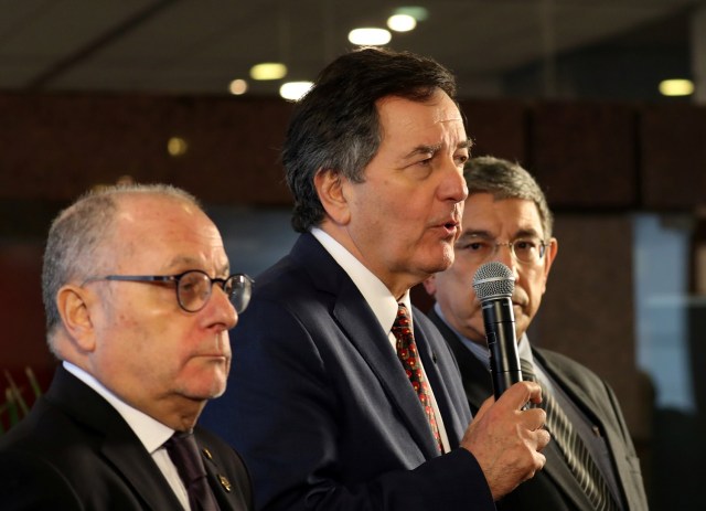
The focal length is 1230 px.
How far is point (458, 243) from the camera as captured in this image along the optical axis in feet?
9.86

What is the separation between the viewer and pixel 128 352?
1837 mm

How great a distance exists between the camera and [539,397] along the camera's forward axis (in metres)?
2.25

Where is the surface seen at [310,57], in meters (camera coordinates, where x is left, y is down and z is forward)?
(0.20, -0.94, 5.89)

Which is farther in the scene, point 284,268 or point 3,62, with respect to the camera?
point 3,62

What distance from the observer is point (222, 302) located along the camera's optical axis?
6.20 feet

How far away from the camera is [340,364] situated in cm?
231

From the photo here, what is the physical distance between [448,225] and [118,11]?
141 inches

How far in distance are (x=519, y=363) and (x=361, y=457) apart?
1.13 ft

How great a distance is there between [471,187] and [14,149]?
3.04m

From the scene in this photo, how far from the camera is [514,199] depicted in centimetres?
304

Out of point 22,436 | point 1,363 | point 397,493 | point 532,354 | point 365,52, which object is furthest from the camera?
point 1,363

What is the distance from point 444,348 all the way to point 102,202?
3.43 ft

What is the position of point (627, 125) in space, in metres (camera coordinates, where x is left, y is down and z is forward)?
(-1.39, -0.66, 6.24)

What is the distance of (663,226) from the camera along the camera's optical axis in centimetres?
641

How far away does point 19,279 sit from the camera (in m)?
5.30

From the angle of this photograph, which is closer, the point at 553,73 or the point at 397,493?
the point at 397,493

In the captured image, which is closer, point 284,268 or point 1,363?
point 284,268

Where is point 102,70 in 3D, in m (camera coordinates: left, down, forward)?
(1.16, -0.86, 5.69)

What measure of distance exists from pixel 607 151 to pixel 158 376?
15.5ft

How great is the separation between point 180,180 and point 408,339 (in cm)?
327

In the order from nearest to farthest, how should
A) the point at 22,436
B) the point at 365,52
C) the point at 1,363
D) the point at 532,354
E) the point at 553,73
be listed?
the point at 22,436
the point at 365,52
the point at 532,354
the point at 1,363
the point at 553,73

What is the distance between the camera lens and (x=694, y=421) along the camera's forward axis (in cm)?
641
